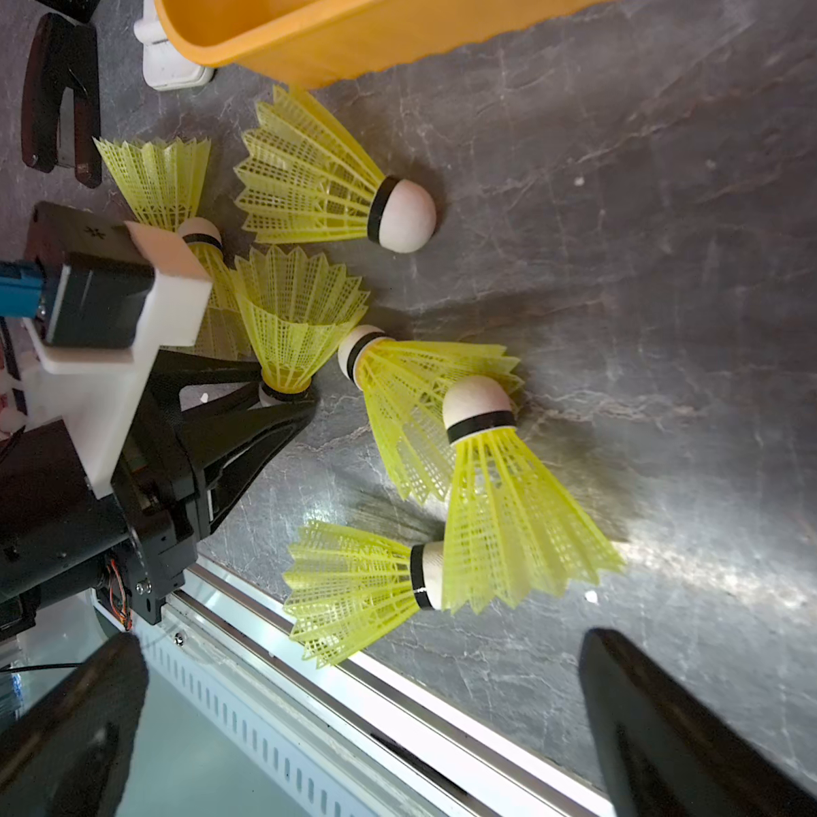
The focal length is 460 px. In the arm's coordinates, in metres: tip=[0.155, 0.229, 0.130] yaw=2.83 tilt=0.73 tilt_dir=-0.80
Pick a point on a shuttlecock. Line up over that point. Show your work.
Shuttlecock: at (295, 319)
Spot straight below the gripper: (497, 541)
Offset right in the picture ≈ -0.105 m
Offset up in the picture ≈ 0.067 m
Picture right, in the arm's axes = (cos(yaw), sin(yaw)) = (cos(2.83), sin(2.83)) = (-0.952, 0.307)
Picture up, in the arm's axes = (-sin(yaw), cos(yaw)) = (-0.307, -0.952)
Move = offset right × picture right + offset up × picture up = -0.105 × (-0.952, 0.307) + 0.067 × (-0.307, -0.952) = (0.079, -0.096) m
Goal = tip + move = (0.155, 0.229) + (0.079, -0.096) = (0.234, 0.133) m
Distance to move = √(0.079² + (-0.096)²) = 0.124 m
Lined up before moving (within 0.02 m)? 0.124 ≥ 0.02, so no
